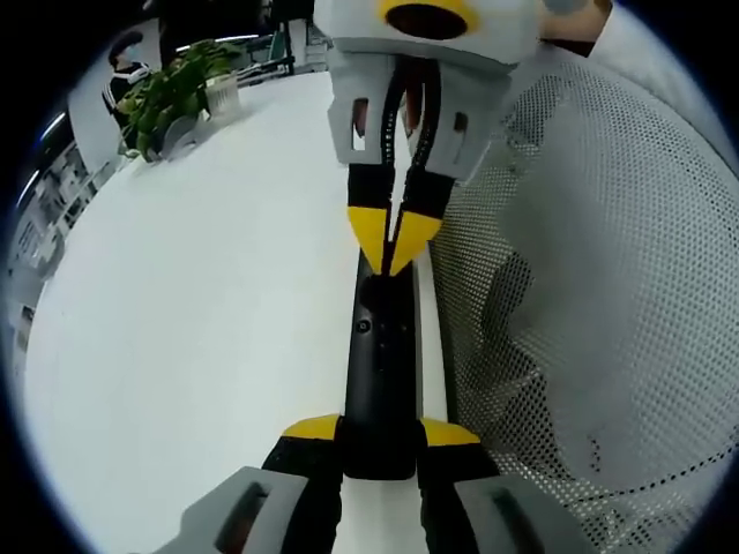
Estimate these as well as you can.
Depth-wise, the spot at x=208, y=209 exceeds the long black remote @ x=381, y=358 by 8.3 cm.
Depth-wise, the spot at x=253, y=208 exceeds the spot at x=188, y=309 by 6.2 cm.
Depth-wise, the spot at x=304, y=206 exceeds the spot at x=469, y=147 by 12.5 cm.
